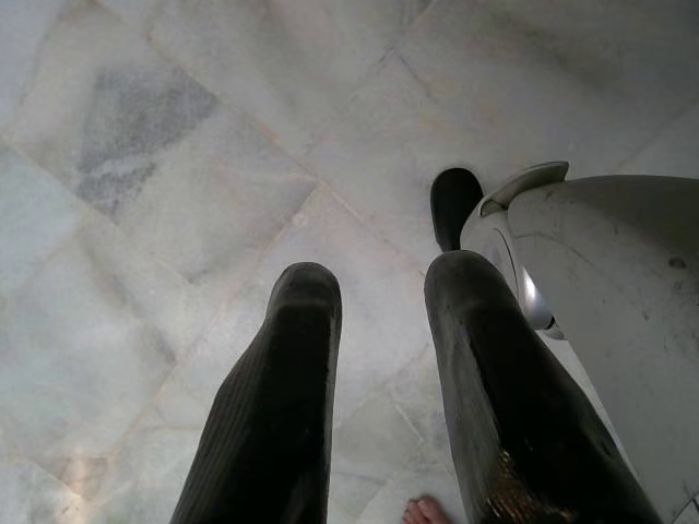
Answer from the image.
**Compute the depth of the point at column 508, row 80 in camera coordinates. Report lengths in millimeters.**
555 millimeters

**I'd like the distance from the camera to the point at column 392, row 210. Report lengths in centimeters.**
60.1 centimeters

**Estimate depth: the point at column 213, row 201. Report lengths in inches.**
24.5 inches

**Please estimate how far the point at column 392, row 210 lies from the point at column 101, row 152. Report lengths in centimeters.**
42.6 centimeters

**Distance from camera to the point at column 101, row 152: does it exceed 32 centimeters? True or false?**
true

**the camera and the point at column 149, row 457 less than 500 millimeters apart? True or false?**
false

